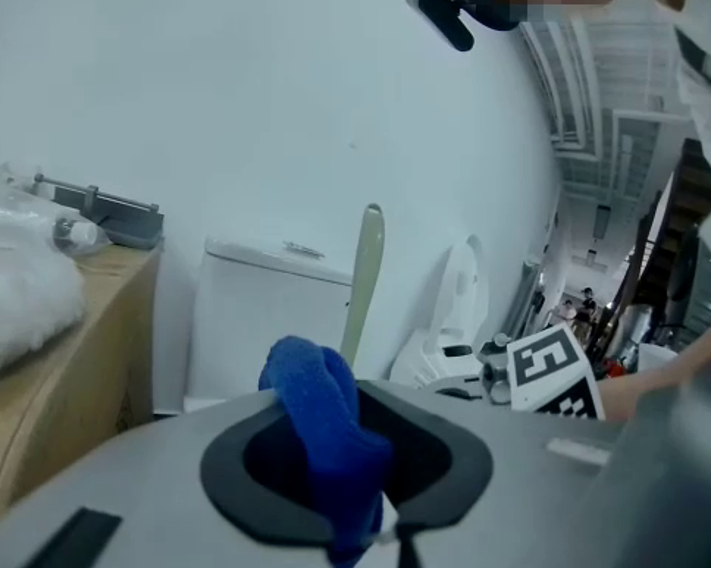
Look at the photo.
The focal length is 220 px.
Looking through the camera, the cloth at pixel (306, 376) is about 0.080 meters away.
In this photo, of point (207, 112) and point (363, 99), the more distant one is point (363, 99).
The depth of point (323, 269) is 0.434 meters.
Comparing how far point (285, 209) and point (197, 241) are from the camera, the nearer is point (197, 241).
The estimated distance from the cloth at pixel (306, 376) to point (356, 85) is 0.786 meters.
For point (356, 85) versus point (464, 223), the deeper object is point (464, 223).
